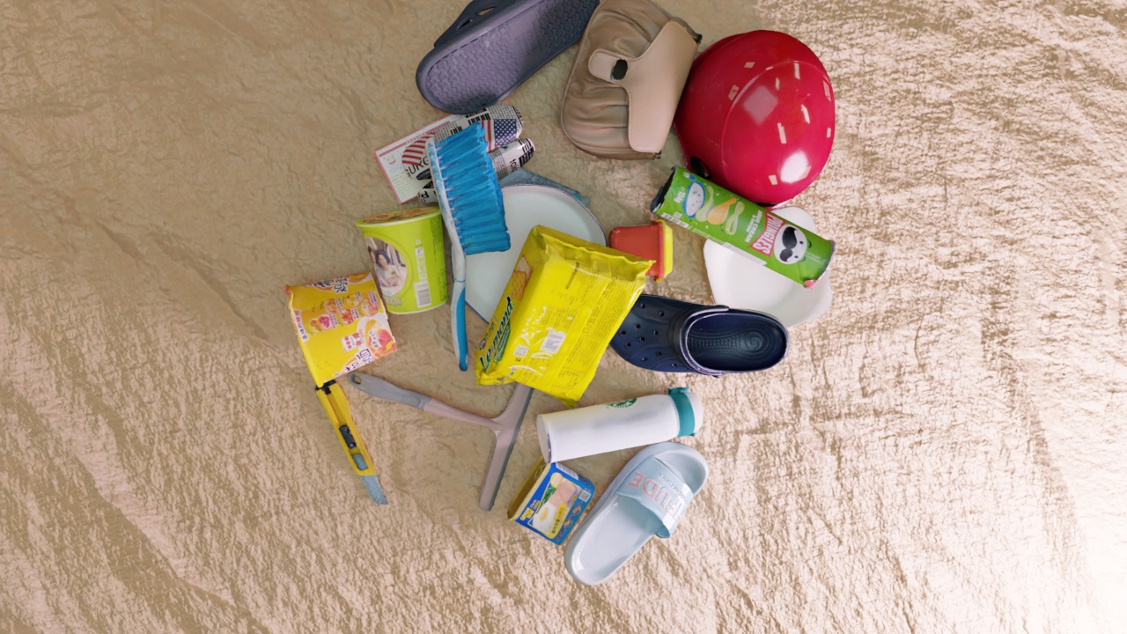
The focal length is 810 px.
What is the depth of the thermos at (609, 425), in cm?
109.7
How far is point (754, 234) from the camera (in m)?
1.017
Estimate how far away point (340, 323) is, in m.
0.974
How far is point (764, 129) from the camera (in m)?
0.970
